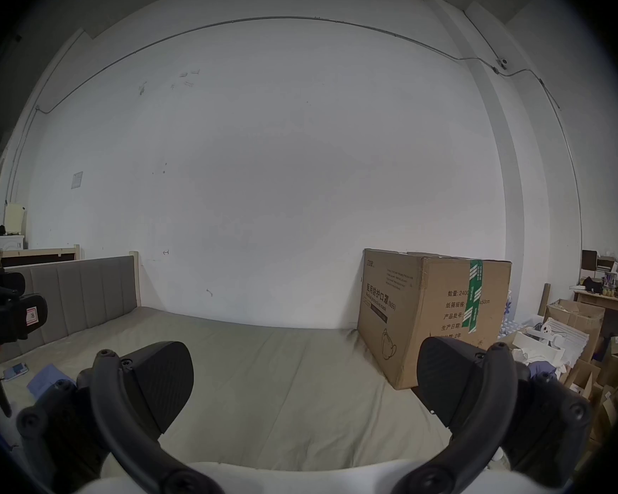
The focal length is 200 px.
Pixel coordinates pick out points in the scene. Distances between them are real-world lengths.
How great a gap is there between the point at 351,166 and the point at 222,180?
2.623ft

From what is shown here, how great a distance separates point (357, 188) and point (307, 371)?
3.321ft

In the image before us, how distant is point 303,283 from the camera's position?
1168 millimetres

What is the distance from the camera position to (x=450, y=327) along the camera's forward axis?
0.57 meters

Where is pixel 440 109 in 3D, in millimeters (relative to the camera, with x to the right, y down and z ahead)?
(1098, -1124, 1179)

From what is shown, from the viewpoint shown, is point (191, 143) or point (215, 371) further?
point (191, 143)

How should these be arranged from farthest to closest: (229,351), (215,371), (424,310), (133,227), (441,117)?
(441,117)
(133,227)
(229,351)
(215,371)
(424,310)

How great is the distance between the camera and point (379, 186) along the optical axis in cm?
117.6

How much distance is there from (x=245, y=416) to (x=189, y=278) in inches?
37.29

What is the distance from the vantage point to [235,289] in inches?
44.84

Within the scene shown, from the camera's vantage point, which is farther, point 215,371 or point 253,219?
point 253,219

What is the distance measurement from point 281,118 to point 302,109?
15.5 centimetres

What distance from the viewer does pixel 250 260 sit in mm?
1144

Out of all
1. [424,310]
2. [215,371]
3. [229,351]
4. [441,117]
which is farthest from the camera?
[441,117]

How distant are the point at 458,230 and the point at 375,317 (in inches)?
37.65

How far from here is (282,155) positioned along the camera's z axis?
1.14 m

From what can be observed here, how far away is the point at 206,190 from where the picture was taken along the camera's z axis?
111.3cm

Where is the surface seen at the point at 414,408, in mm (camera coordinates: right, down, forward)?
(346, 522, 458)

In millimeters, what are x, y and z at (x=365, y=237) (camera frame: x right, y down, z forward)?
(338, -59, 1183)

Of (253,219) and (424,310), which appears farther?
(253,219)

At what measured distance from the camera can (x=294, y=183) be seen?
1147mm

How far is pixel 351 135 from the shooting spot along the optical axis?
115.4 cm

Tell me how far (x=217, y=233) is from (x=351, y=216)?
808mm
